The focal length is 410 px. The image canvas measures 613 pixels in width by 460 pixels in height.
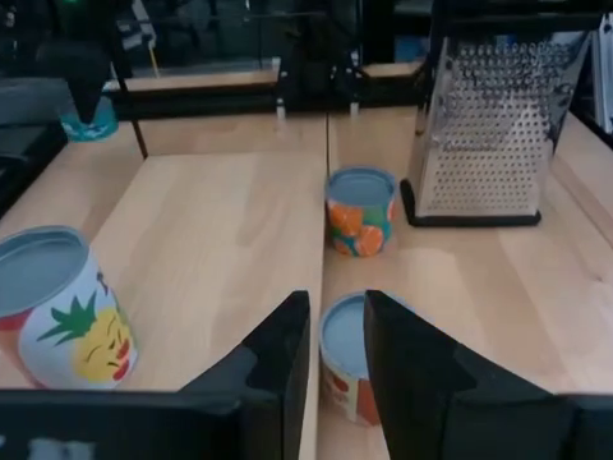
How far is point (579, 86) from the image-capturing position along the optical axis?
590mm

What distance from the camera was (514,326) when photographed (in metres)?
0.315

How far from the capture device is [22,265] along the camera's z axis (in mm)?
218

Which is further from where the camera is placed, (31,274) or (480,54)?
(480,54)

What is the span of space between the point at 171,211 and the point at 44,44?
0.196 meters

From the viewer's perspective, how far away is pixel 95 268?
0.713 ft

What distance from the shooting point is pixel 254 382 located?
0.060m

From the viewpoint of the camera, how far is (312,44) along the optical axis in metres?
0.568

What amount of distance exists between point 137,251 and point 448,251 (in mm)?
274

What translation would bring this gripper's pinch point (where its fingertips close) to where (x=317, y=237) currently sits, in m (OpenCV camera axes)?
(0.001, -0.015, 0.226)

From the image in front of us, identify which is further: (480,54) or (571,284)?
(571,284)

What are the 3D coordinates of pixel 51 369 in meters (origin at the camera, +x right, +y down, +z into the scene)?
(-0.126, 0.069, 0.199)

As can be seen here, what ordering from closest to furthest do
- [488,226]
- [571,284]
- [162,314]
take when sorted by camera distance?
1. [162,314]
2. [571,284]
3. [488,226]

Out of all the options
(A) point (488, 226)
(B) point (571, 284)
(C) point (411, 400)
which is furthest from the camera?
(A) point (488, 226)

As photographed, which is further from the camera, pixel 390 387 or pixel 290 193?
pixel 290 193

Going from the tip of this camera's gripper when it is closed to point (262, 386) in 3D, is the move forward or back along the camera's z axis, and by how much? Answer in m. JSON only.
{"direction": "back", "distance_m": 0.051}

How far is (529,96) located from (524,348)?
0.650 feet

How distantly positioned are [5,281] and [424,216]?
342 millimetres

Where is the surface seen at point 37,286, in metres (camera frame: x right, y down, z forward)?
(-0.139, 0.029, 0.208)

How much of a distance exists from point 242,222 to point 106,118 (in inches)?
14.44

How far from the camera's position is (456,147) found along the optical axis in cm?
36.7

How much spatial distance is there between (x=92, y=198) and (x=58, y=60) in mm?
160

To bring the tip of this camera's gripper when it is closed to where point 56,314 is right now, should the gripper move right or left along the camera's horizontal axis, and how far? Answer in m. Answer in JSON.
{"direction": "left", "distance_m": 0.124}

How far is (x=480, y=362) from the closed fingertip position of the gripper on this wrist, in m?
0.046

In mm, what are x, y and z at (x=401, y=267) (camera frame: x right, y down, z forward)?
(84, 33, 369)

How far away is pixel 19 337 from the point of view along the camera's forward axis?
0.600ft

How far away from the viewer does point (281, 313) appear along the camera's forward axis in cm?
9.0
